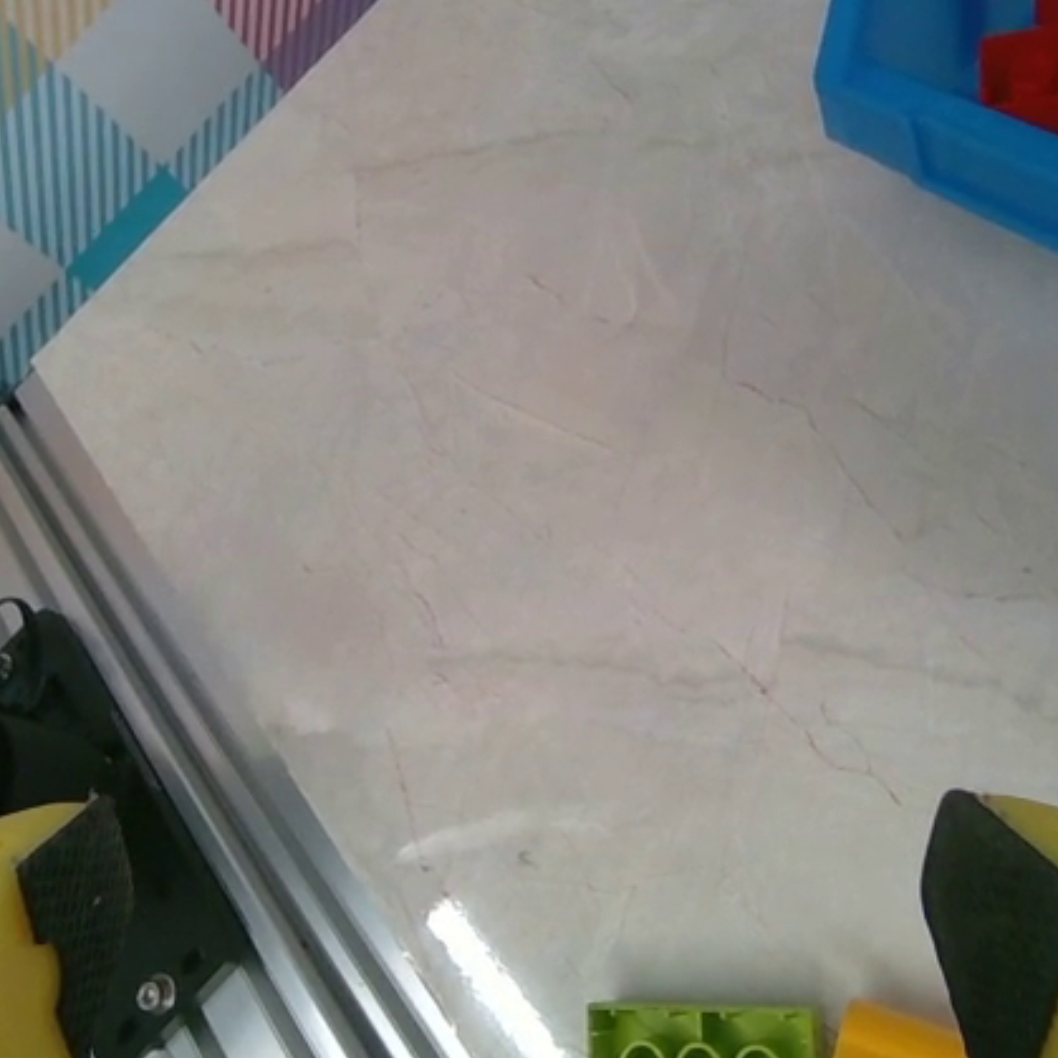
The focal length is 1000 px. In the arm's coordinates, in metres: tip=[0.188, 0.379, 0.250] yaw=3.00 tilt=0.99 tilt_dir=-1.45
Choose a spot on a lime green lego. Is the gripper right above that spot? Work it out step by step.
Lime green lego: at (635, 1041)
Where the gripper would land: (832, 946)
Error right in the picture ≈ -0.055 m
Error up in the picture ≈ -0.023 m
Picture right, in the arm's axes = (cos(yaw), sin(yaw)) = (cos(3.00), sin(3.00)) = (-0.990, 0.141)
Picture up, in the arm's axes = (-sin(yaw), cos(yaw)) = (-0.141, -0.990)
Move = error right × picture right + error up × picture up = -0.055 × (-0.990, 0.141) + (-0.023) × (-0.141, -0.990) = (0.058, 0.015) m
New position = tip + move = (0.188, 0.379) + (0.058, 0.015) = (0.246, 0.394) m
Length of the move = √(0.058² + 0.015²) = 0.060 m
Lined up (within 0.02 m)? 0.060 ≥ 0.02, so no
